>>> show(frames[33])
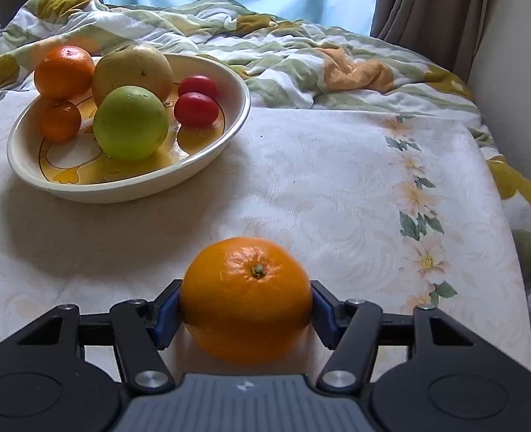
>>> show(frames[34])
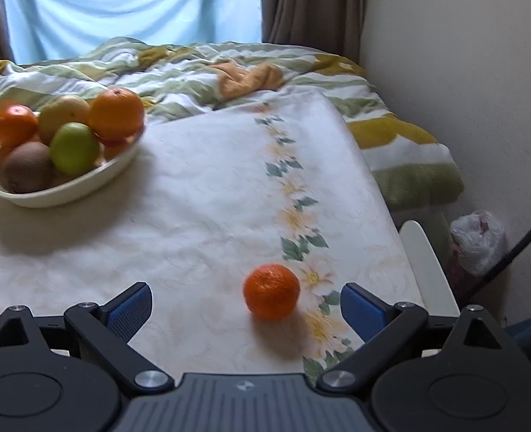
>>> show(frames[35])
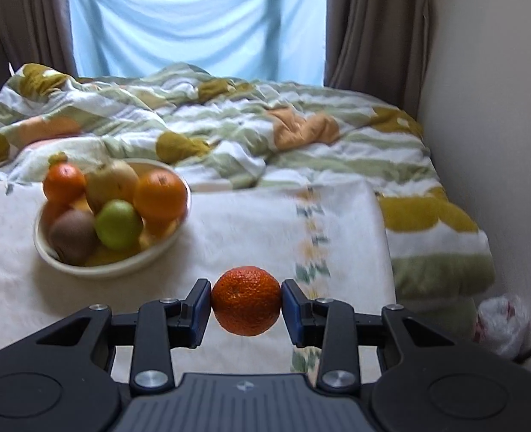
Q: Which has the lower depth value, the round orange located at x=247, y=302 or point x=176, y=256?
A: the round orange located at x=247, y=302
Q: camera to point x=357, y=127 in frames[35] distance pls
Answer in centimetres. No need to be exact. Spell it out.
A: ninety-five centimetres
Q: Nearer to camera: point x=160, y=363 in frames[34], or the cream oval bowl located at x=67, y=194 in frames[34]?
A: point x=160, y=363 in frames[34]
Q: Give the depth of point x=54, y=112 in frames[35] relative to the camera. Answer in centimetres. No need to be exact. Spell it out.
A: eighty-three centimetres
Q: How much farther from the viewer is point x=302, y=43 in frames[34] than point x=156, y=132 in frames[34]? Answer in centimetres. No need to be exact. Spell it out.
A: ninety-four centimetres
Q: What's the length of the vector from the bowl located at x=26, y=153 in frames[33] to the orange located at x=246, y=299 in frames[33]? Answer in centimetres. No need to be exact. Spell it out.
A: twenty-one centimetres
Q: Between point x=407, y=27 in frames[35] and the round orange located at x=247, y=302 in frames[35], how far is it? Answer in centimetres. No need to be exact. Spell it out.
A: one hundred forty centimetres
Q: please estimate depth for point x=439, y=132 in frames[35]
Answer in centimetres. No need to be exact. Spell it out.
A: one hundred four centimetres
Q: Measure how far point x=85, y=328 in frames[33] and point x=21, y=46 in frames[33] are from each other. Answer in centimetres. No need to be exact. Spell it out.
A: one hundred eighteen centimetres
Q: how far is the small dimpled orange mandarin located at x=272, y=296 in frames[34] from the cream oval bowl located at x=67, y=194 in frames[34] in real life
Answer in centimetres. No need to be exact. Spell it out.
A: nineteen centimetres
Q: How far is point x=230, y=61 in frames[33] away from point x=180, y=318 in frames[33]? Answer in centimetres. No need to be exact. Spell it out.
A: seventy-eight centimetres
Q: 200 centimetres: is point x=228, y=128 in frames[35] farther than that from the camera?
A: no
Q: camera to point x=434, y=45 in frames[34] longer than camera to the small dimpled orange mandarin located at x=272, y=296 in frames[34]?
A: yes
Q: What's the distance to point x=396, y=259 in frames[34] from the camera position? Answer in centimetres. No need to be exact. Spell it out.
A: twenty-three centimetres
